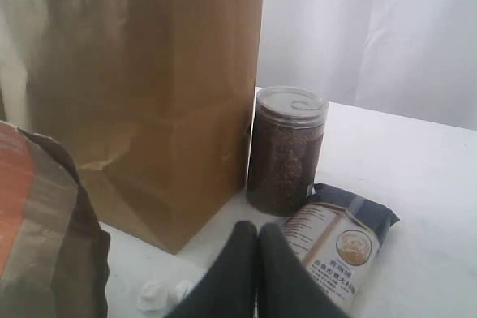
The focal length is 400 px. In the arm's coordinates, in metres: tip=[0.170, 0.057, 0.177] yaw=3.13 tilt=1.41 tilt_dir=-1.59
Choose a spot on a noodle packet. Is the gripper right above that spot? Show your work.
Noodle packet: pixel (341, 241)
Going straight down, the gripper lands: below the image
Gap right in the image ≈ 0.085 m
Gap up in the image ≈ 0.180 m
Image right, in the arm's axes = (cos(yaw), sin(yaw)) = (cos(3.13), sin(3.13)) = (-1.000, 0.012)
Image up, in the arm's axes = (-sin(yaw), cos(yaw)) = (-0.012, -1.000)
Move = gap right × image right + gap up × image up = 0.085 × (-1.000, 0.012) + 0.180 × (-0.012, -1.000) = (-0.087, -0.179) m
Target = tip + move = (0.170, 0.057) + (-0.087, -0.179) = (0.083, -0.122) m
Length of the move = √((-0.087)² + (-0.179)²) = 0.199 m
Lined up (within 0.02 m)? 0.199 ≥ 0.02, so no
